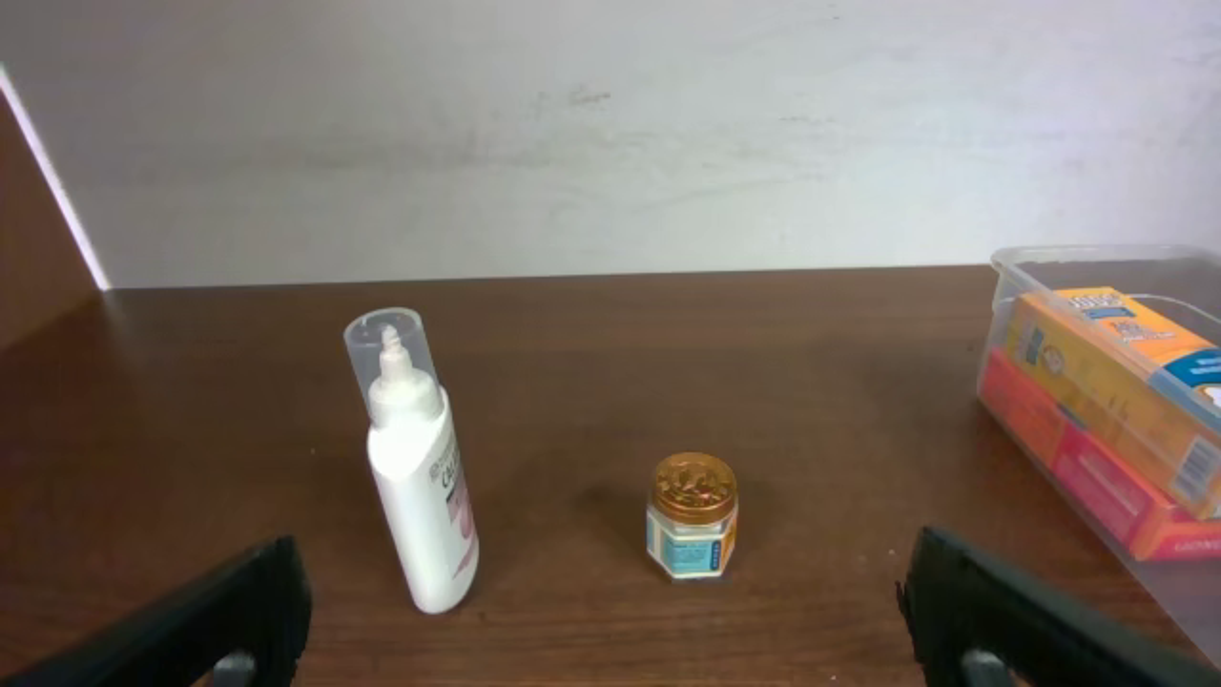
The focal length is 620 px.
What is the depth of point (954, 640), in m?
0.083
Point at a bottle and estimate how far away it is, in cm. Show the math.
Position in the image: (424, 500)
Edges: (370, 469), (458, 451)
Size in pixels = √((458 - 370)² + (469 - 451)²) = 90 px
Actual size ≈ 3.4 cm
Depth = focal length · actual size / size in pixels = 620 · 3.4 / 90 = 23.4 cm
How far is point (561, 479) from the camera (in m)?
0.367
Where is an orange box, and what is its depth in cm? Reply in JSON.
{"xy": [1126, 384], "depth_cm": 29.4}
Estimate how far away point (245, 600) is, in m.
0.079
